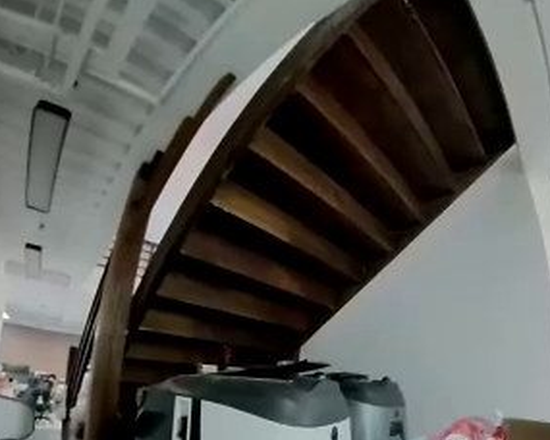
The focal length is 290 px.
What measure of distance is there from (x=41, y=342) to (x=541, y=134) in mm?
7750

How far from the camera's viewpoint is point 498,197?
1672 mm

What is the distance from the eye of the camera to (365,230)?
1763 mm

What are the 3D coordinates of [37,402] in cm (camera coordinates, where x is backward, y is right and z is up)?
(-425.4, -492.7, -318.8)

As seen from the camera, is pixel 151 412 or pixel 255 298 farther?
pixel 255 298

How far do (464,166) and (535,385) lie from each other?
1.452 meters

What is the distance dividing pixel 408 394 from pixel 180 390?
147.3cm

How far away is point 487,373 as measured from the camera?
125.6cm

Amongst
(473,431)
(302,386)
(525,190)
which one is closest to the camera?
(473,431)

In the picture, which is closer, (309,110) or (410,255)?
(309,110)

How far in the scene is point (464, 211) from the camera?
1.792 m

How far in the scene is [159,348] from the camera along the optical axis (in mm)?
1801

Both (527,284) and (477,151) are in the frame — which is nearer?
(527,284)

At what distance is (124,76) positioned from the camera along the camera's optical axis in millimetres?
1807

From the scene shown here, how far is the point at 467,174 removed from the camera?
1.829 meters

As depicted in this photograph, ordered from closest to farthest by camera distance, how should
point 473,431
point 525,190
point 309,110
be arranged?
point 473,431 → point 309,110 → point 525,190

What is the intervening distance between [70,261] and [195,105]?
12.598 feet

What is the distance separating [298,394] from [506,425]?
34.13 inches

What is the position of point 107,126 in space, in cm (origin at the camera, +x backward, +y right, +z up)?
(-217.9, -125.3, 76.7)

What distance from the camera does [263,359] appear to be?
2220 millimetres

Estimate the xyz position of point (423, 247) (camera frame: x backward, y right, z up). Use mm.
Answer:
(-1880, 1008, -147)

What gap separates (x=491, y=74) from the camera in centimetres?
141.6

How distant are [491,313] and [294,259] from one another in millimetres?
1254
